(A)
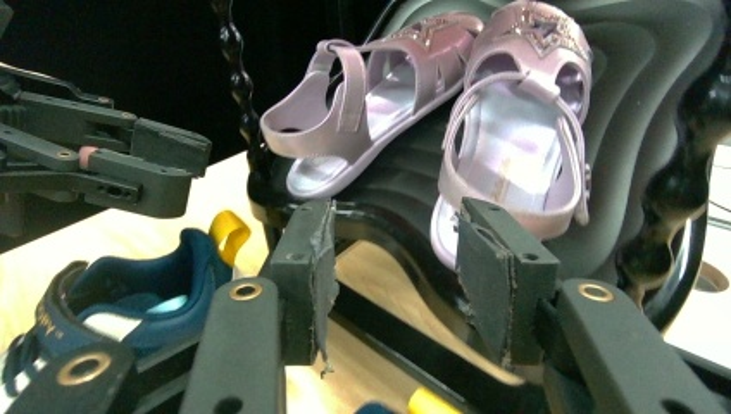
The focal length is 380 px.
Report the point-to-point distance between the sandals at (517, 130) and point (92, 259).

41.6 centimetres

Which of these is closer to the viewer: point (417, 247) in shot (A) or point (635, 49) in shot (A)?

Point (417, 247) in shot (A)

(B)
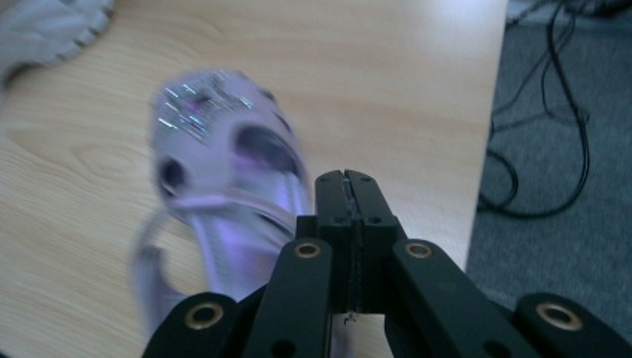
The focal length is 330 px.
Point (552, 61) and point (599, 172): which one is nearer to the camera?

Point (599, 172)

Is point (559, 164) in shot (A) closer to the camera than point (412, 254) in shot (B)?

No

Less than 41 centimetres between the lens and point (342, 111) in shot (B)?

Yes

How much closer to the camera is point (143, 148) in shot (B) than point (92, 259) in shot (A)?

18.4 centimetres

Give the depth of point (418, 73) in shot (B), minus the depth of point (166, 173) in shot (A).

3.4 centimetres

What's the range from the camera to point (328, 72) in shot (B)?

21.1 centimetres

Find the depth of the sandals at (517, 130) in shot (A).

21.0 centimetres

